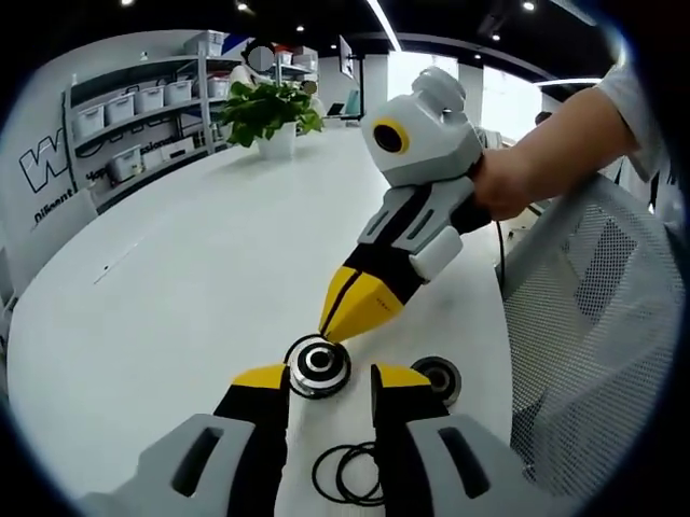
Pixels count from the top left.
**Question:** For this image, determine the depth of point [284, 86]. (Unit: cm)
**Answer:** The camera is 59.4 cm from point [284, 86].

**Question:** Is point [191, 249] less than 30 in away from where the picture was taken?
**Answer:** Yes.

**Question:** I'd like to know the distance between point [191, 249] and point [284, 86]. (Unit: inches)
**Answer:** ~25.9 in

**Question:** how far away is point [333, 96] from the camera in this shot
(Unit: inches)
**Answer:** It's about 163.2 in away.

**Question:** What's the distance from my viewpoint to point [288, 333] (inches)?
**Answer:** Around 7.3 in.

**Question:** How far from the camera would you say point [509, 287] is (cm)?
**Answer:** 23.7 cm, roughly.

